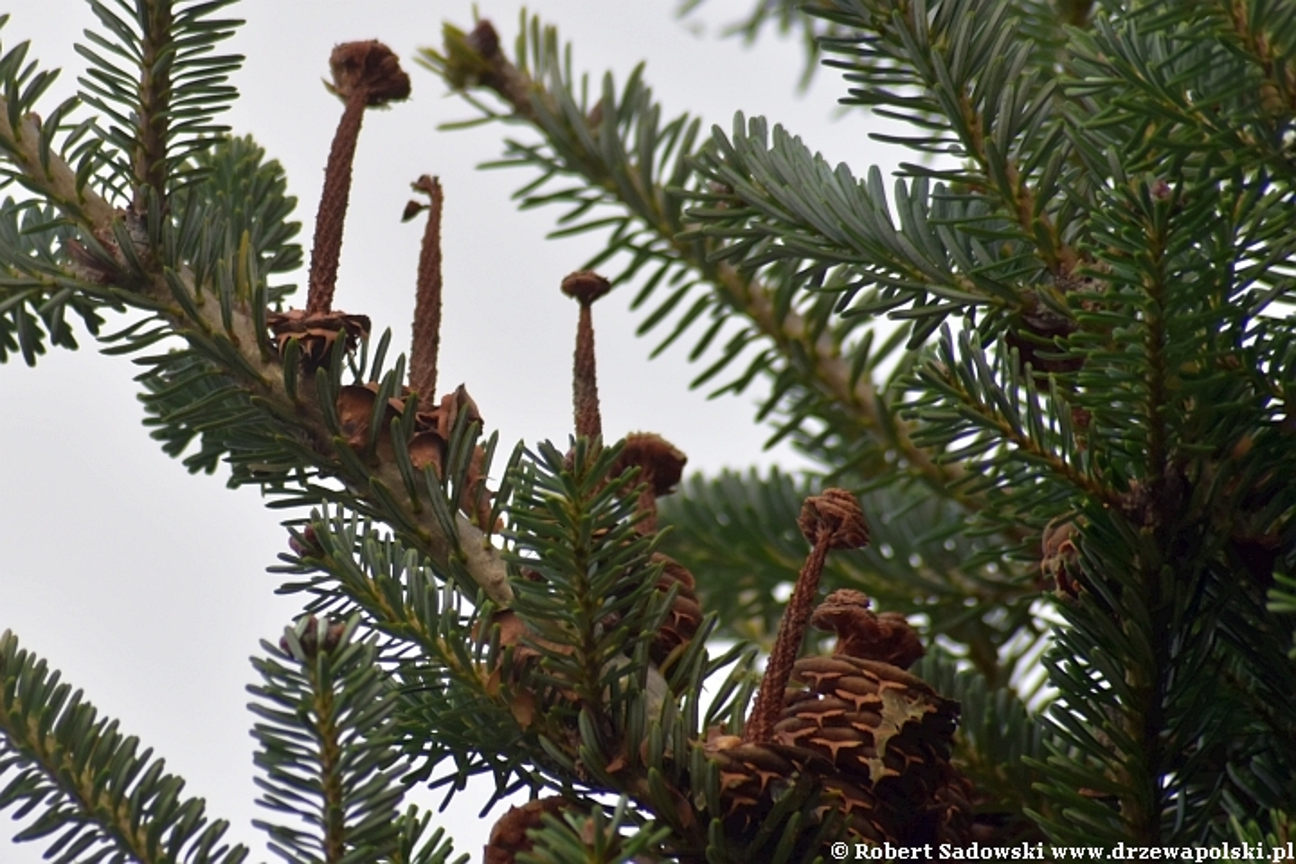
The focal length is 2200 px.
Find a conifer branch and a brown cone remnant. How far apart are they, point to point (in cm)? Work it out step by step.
Conifer branch: pixel (693, 254), depth ~ 67.1 cm
Brown cone remnant: pixel (357, 92), depth ~ 52.0 cm
Gap in the image plane ~ 8.7 cm
Depth gap = 67.1 - 52.0 = 15.1 cm
Distance = sqrt(gap in the image plane**2 + depth gap**2) = sqrt(8.7**2 + 15.1**2) = 17.4 cm
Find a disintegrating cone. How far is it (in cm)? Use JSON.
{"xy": [585, 351], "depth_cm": 50.6}
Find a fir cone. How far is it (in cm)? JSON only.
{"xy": [855, 740], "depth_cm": 48.3}
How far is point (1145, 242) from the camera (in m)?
0.470
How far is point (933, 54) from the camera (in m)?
0.506
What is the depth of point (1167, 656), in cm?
49.3
